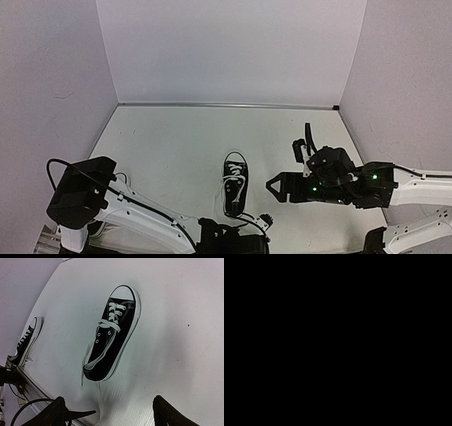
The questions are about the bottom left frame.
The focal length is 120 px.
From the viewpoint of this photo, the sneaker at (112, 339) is 0.25 meters away.
